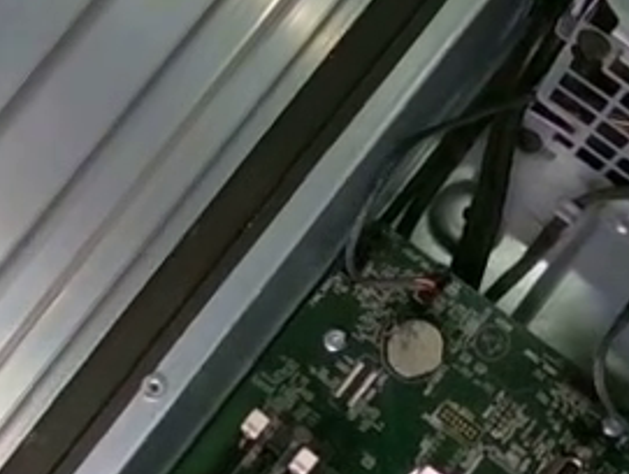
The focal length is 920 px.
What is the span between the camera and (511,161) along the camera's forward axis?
34.3 cm

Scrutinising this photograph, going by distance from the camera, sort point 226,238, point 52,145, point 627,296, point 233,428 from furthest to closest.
1. point 52,145
2. point 627,296
3. point 233,428
4. point 226,238

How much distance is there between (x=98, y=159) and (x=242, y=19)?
0.080m

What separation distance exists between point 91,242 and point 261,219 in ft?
0.657

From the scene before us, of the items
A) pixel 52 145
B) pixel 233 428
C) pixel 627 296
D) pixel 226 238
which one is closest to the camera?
pixel 226 238

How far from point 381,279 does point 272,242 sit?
15.0 centimetres

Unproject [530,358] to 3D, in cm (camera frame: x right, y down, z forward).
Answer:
(7.5, 4.3, 32.1)

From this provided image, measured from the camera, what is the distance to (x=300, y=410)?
31.9 centimetres

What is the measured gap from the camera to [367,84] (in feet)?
0.610

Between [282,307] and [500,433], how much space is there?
87mm

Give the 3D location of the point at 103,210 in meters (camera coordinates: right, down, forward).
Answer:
(-0.084, -0.010, 0.366)

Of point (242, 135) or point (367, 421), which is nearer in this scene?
point (367, 421)

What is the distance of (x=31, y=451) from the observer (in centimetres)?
17.1

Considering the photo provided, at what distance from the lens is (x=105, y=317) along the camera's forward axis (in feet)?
1.176

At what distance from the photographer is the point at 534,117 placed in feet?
1.103

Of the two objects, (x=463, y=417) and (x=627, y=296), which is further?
(x=627, y=296)

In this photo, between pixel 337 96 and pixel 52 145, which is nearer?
pixel 337 96

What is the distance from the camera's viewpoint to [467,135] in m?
0.353

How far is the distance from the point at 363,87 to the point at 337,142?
0.012m

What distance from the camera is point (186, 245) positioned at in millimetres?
179

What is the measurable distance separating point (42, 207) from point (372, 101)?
0.713 ft

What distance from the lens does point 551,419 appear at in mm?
317

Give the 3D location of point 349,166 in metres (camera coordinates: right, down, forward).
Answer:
(0.007, -0.014, 0.183)
